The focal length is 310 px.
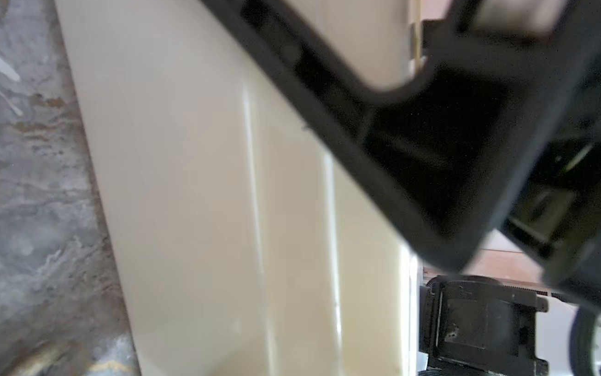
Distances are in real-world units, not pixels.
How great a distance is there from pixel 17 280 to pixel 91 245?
0.020m

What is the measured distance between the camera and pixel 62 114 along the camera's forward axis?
9.6 centimetres

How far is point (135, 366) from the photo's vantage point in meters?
0.112

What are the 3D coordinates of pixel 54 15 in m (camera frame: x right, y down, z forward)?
(-0.070, -0.046, 0.095)

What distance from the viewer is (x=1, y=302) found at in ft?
0.268

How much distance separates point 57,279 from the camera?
0.093 meters

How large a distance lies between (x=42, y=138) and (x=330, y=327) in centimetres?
9.3

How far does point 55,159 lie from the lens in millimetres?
93

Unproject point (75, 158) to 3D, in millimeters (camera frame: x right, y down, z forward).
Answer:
(-69, -8, 98)

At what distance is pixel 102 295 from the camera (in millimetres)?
103

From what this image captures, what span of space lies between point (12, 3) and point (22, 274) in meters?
0.067

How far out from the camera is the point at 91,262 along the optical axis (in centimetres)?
10.1

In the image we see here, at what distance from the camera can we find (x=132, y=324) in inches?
4.23

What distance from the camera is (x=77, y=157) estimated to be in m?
0.098

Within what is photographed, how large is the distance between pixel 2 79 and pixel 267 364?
0.098 m

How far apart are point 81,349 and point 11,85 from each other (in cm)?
7.5

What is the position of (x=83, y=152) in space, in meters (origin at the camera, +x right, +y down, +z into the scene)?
(-0.068, -0.010, 0.100)
